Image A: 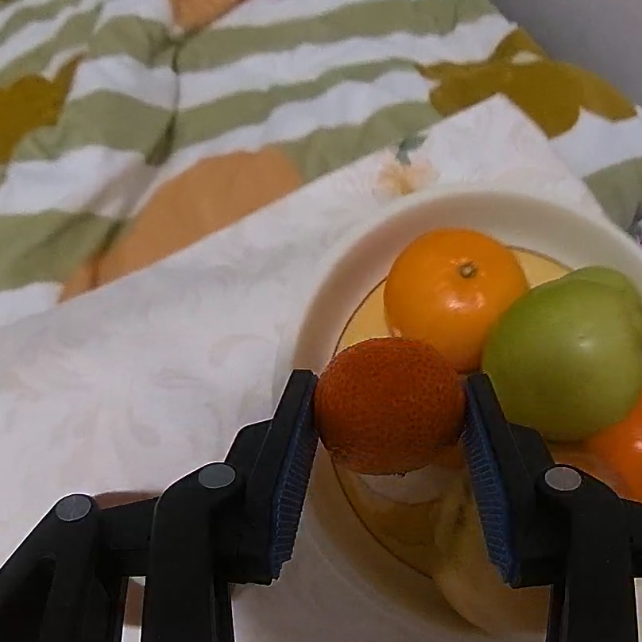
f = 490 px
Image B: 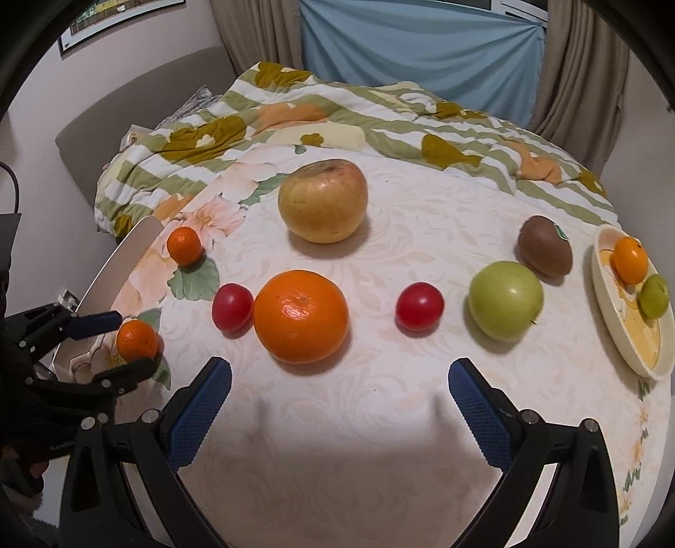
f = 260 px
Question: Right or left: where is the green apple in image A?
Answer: Right

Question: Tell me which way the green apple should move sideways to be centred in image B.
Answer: Left

